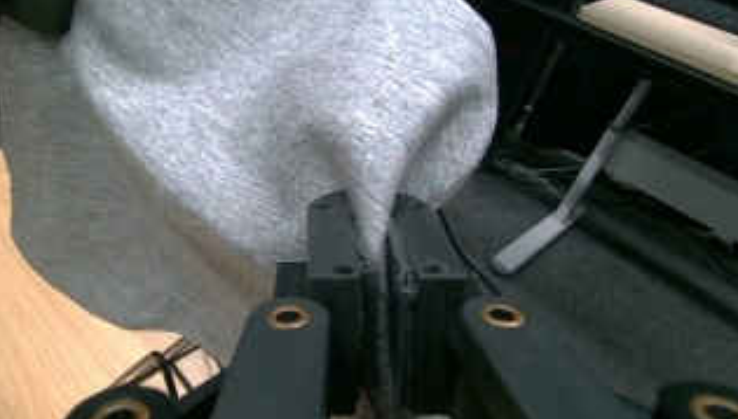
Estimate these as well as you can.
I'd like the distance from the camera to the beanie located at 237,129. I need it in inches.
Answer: 6.2
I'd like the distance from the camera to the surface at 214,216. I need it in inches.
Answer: 5.6
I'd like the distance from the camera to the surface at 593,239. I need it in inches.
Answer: 68.1
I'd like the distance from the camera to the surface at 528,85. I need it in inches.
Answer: 70.2
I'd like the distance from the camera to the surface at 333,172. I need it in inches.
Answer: 4.6
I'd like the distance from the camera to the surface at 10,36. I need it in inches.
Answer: 7.0
